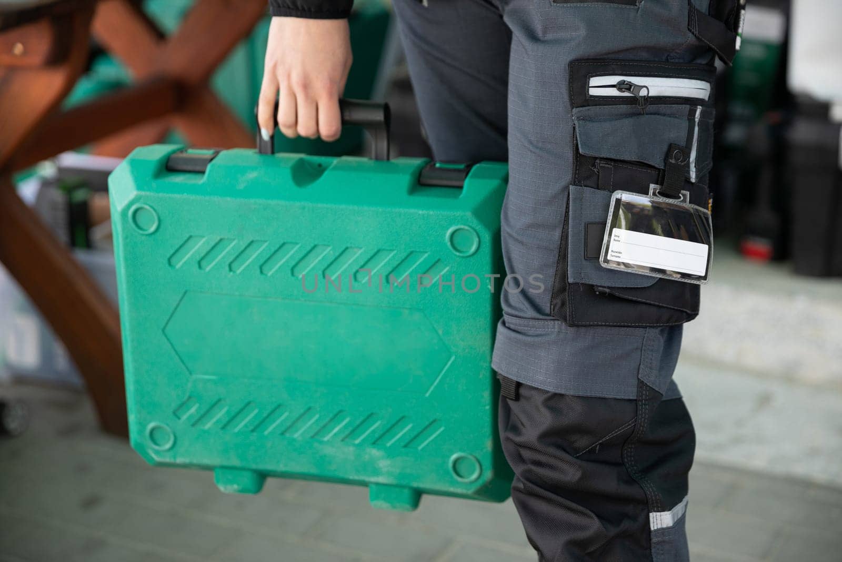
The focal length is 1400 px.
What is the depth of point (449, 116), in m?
1.44
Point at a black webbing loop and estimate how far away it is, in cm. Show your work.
Pixel: (674, 172)
Opposite edges: (669, 197), (680, 147)
Size in pixels = √((680 - 669)² + (197 - 147)²) = 51 px
Physical size ≈ 4.5 cm
Distance from the camera = focal length · physical size / size in pixels = 1400 · 4.5 / 51 = 123.5 cm
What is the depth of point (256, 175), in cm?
134.6
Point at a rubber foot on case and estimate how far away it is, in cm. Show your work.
Pixel: (393, 497)
Opposite edges: (369, 494), (420, 501)
Size in pixels = √((420 - 369)² + (501 - 494)²) = 51 px
Physical size ≈ 5.2 cm
Distance from the camera = focal length · physical size / size in pixels = 1400 · 5.2 / 51 = 142.7 cm
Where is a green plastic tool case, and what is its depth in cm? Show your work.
Pixel: (311, 316)
Opposite edges: (116, 235), (497, 393)
Size in pixels = √((497 - 116)² + (393 - 235)²) = 412 px
Physical size ≈ 40.1 cm
Distance from the camera = focal length · physical size / size in pixels = 1400 · 40.1 / 412 = 136.3 cm
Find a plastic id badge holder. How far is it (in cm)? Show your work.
Pixel: (658, 237)
Opposite edges: (607, 223), (712, 251)
Size in pixels = √((712 - 607)² + (251 - 223)²) = 109 px
Physical size ≈ 9.4 cm
Distance from the camera = focal length · physical size / size in pixels = 1400 · 9.4 / 109 = 120.7 cm
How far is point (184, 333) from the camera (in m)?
1.39
